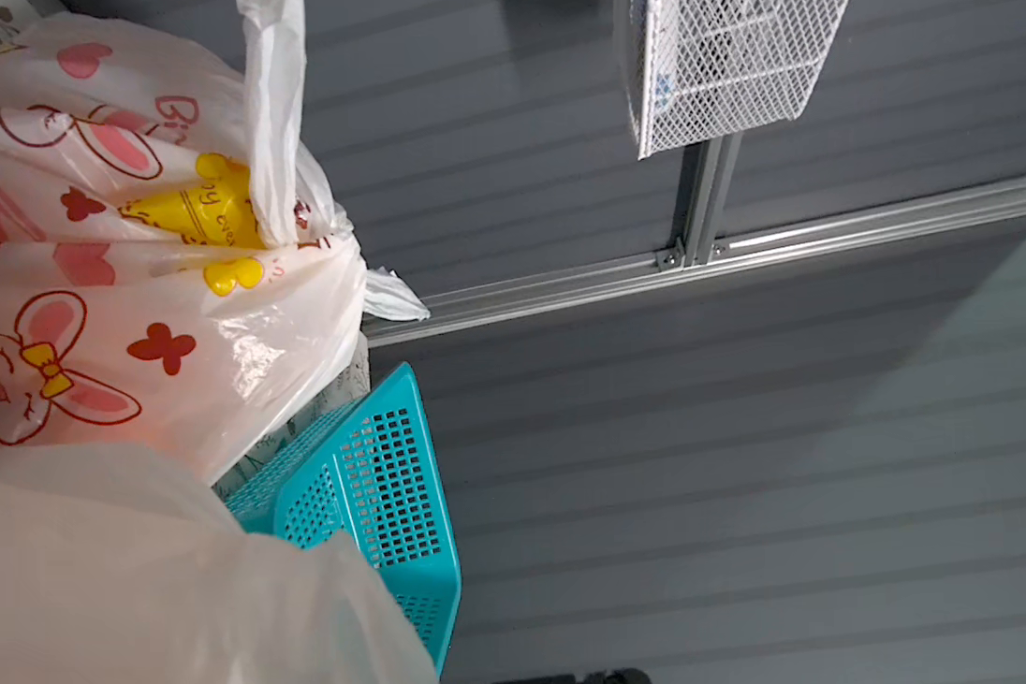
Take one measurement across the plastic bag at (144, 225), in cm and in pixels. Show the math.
Actual size ≈ 22.4 cm
Edges: (28, 30), (267, 432)
Apparent size = √((267 - 28)² + (432 - 30)²) = 468 px
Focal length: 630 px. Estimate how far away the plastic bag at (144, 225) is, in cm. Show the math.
Distance from the camera = focal length × actual size / apparent size = 630 × 22.4 / 468 = 30.2 cm
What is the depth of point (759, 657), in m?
0.707
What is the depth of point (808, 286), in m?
0.801
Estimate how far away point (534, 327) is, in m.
0.862
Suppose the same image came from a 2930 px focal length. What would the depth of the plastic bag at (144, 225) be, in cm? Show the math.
Distance from the camera = focal length × actual size / apparent size = 2930 × 22.4 / 468 = 140.2 cm
